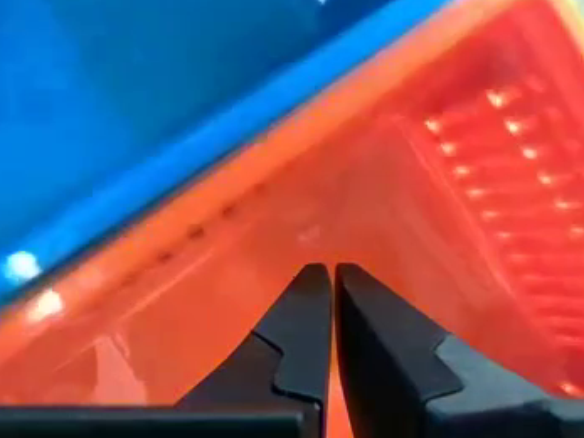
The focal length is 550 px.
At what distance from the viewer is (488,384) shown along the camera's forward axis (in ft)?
0.21

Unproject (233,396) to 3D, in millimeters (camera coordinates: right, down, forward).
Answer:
(-6, 19, 60)

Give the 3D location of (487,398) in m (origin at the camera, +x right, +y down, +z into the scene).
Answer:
(0.021, 0.020, 0.060)

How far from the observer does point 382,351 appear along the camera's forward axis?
0.244ft

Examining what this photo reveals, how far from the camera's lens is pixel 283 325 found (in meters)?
0.08

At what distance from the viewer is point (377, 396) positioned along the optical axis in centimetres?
7.9

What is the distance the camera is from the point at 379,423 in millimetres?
78

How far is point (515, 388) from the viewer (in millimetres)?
63

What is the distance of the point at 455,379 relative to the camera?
6.4 centimetres

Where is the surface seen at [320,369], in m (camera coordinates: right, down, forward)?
(0.003, 0.018, 0.066)

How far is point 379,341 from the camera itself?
0.08 meters

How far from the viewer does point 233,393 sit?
6.0 cm
